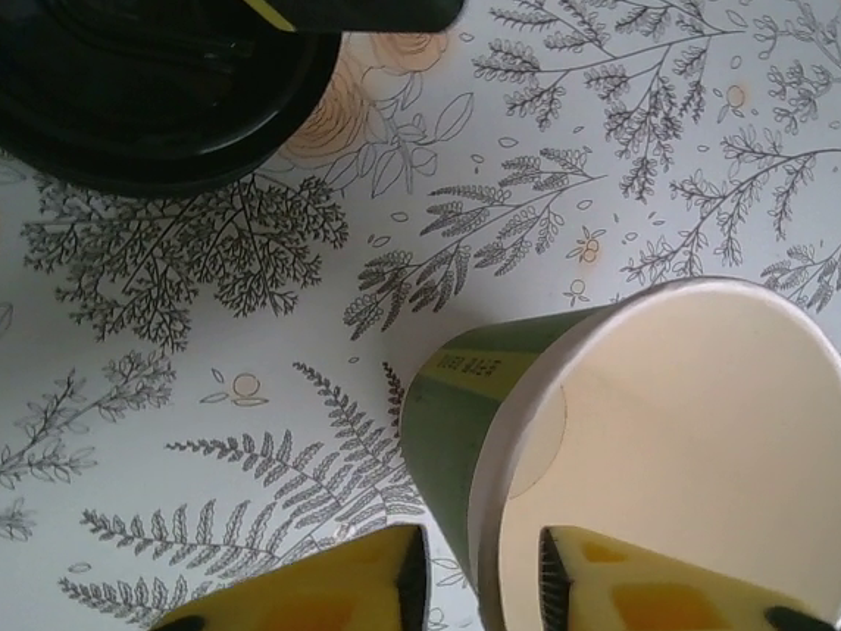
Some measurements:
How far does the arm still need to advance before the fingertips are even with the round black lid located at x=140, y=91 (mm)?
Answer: Approx. 77 mm
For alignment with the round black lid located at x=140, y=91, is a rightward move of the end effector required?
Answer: No
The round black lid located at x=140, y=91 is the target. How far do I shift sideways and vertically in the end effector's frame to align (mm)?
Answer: Left 81 mm / up 67 mm
